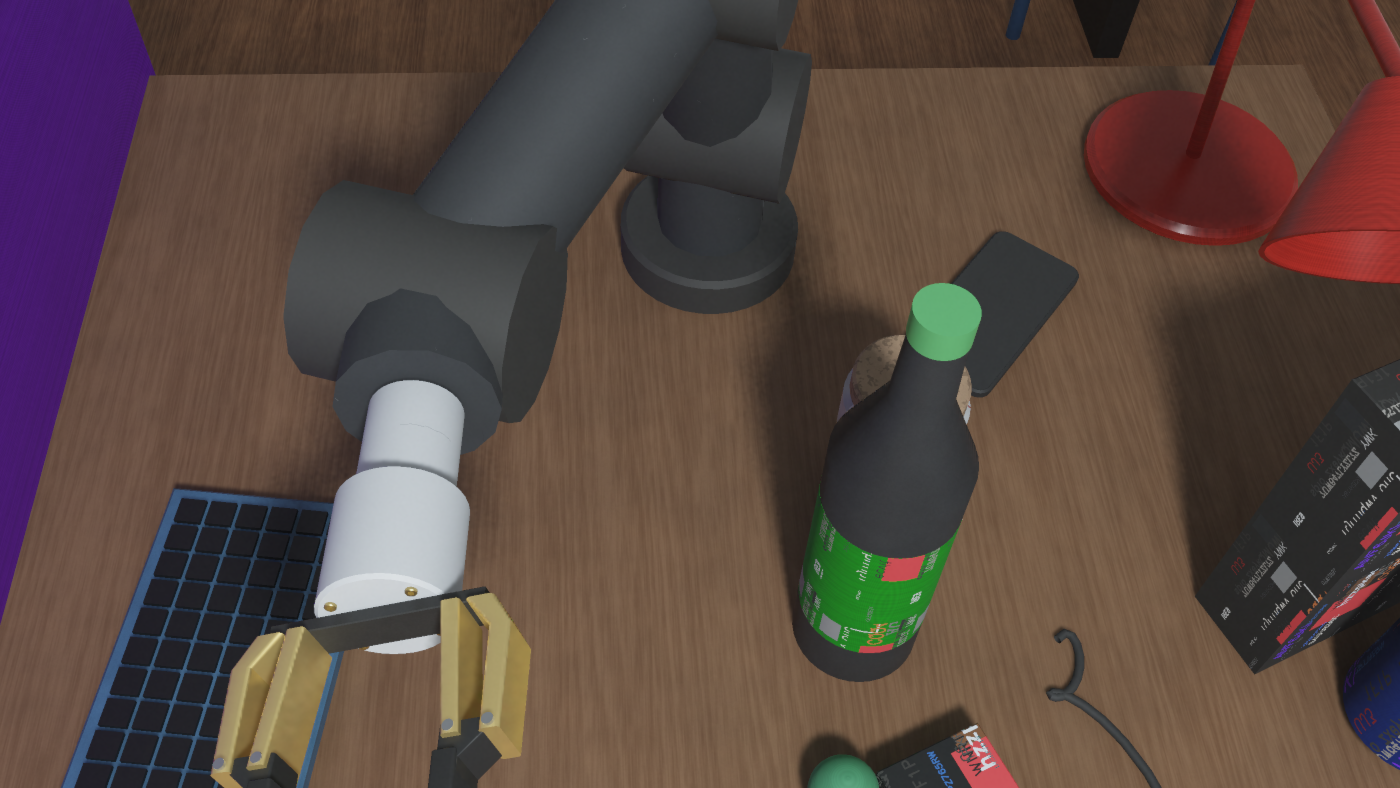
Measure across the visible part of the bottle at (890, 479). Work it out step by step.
Physical size ≈ 7.2 cm
Edges: (826, 455), (965, 508)
Size in the image = √((965 - 826)² + (508 - 455)²) = 149 px
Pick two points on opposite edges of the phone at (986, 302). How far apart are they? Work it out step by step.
Physical size ≈ 7.1 cm
Edges: (955, 278), (1031, 338)
Size in the image = √((1031 - 955)² + (338 - 278)²) = 97 px
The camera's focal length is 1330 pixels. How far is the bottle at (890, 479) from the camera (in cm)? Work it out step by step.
Depth = focal length × physical size / size in the image = 1330 × 7.2 / 149 = 64.3 cm
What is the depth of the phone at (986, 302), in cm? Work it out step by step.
Depth = focal length × physical size / size in the image = 1330 × 7.1 / 97 = 97.4 cm
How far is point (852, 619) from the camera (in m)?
0.73
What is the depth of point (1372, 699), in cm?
76.2
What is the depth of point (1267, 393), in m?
0.94
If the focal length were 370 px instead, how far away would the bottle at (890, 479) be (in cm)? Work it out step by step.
Depth = focal length × physical size / size in the image = 370 × 7.2 / 149 = 17.9 cm
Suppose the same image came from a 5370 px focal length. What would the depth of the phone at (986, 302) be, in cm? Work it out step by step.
Depth = focal length × physical size / size in the image = 5370 × 7.1 / 97 = 393.1 cm
